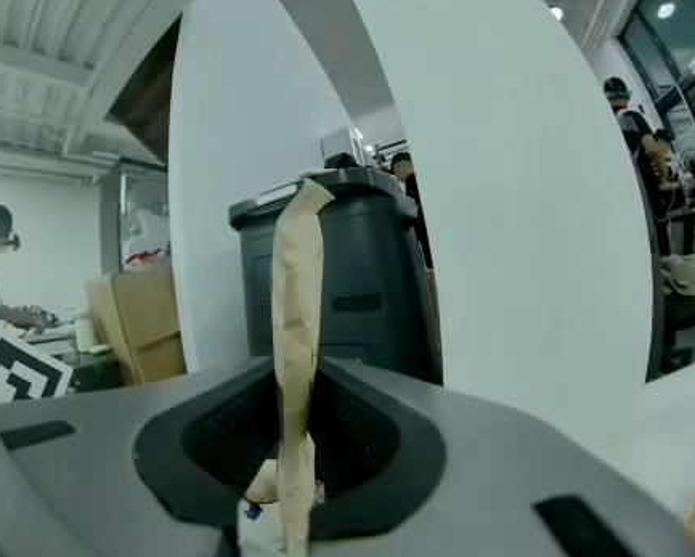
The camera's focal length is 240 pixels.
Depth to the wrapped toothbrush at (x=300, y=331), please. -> 9.2 cm
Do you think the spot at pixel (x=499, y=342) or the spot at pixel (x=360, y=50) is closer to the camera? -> the spot at pixel (x=499, y=342)
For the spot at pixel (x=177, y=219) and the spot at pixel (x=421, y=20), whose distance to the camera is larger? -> the spot at pixel (x=177, y=219)
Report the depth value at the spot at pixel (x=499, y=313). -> 19.6 cm
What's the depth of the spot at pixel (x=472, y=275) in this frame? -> 20.2 cm
